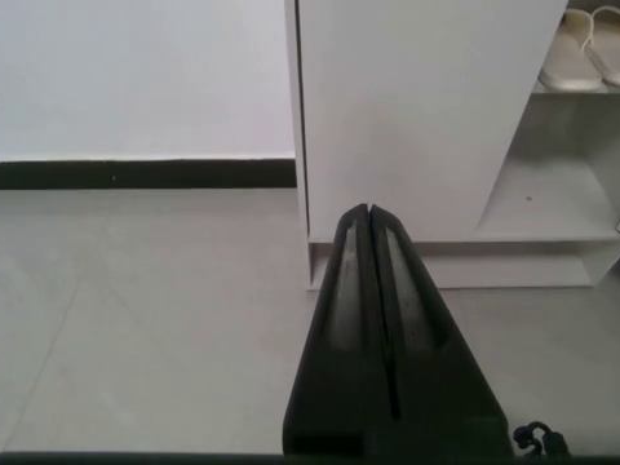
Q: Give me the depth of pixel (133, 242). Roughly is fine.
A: 721 millimeters
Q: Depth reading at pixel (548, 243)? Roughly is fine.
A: 658 millimeters
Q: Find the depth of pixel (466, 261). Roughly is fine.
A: 659 millimeters
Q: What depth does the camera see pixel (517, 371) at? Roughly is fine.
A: 568 millimeters
